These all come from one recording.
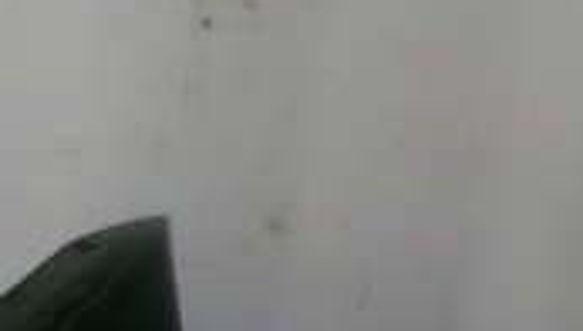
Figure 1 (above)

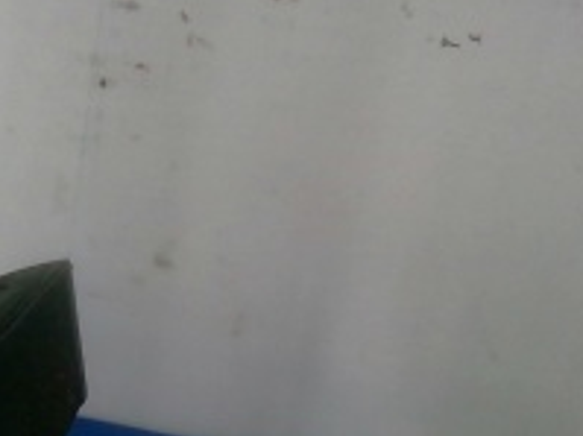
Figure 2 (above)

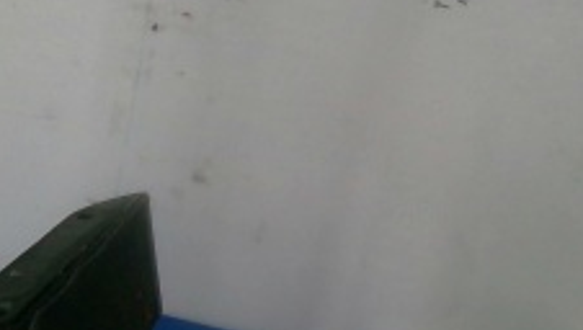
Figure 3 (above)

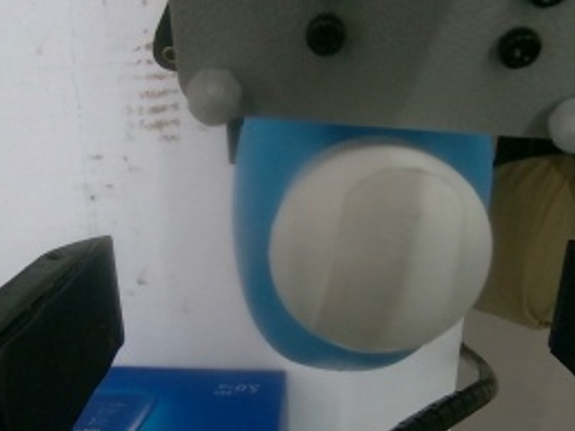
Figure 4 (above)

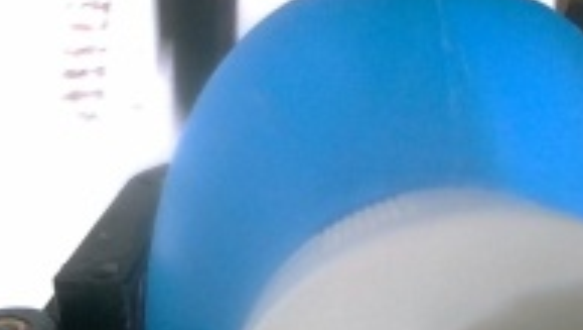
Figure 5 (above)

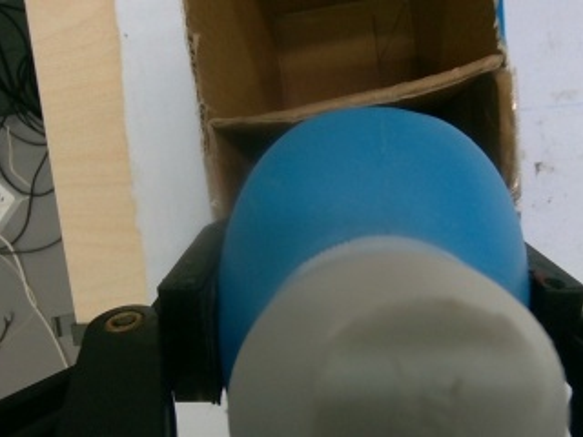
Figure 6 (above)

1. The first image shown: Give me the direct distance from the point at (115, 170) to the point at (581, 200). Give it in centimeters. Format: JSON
{"estimate_cm": 17}
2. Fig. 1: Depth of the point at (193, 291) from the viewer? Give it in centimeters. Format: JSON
{"estimate_cm": 28}
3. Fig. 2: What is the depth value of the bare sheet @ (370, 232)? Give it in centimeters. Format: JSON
{"estimate_cm": 26}
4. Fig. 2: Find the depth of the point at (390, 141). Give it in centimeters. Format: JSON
{"estimate_cm": 25}
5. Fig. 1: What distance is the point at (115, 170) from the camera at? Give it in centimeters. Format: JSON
{"estimate_cm": 29}
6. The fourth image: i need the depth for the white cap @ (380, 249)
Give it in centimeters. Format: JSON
{"estimate_cm": 8}
